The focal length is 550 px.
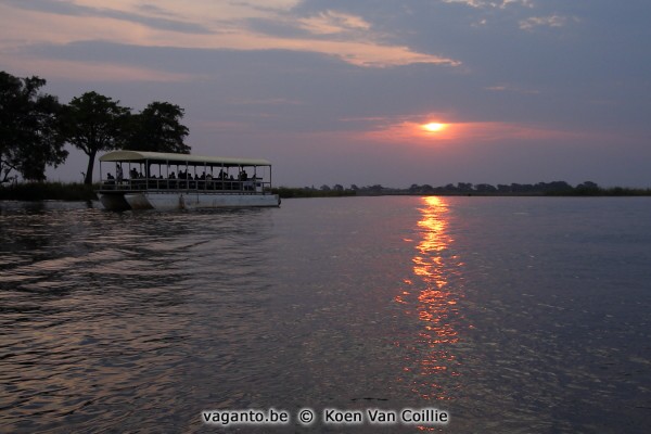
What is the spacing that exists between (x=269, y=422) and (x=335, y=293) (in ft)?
22.5

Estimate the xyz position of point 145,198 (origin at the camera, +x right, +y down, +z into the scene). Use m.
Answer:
(-15.04, -1.59, 46.19)

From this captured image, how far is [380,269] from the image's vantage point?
53.5 feet

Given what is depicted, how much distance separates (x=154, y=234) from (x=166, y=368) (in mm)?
20650

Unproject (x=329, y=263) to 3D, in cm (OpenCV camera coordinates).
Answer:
(12, 147, 1761)

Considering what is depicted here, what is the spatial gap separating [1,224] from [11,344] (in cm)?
2800

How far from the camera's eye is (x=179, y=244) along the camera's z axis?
21.9m

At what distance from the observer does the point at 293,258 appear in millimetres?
18469

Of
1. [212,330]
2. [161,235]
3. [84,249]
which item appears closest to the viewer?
[212,330]

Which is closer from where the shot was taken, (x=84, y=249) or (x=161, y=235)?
(x=84, y=249)

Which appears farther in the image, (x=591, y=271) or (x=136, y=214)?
(x=136, y=214)

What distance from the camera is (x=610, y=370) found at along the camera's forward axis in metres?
6.90

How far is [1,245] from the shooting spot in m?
20.9

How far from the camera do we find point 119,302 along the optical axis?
35.1ft

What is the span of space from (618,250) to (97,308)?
20552 mm

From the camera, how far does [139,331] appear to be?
8.45m

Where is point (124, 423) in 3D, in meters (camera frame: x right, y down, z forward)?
(-1.88, 1.93, 5.16)

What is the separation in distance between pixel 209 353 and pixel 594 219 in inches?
1808

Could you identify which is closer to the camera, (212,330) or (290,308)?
(212,330)

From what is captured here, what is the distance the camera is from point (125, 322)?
29.5 feet

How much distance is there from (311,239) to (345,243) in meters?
2.23

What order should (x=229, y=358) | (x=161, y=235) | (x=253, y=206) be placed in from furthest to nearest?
(x=253, y=206) → (x=161, y=235) → (x=229, y=358)

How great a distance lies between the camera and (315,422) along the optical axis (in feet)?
17.5
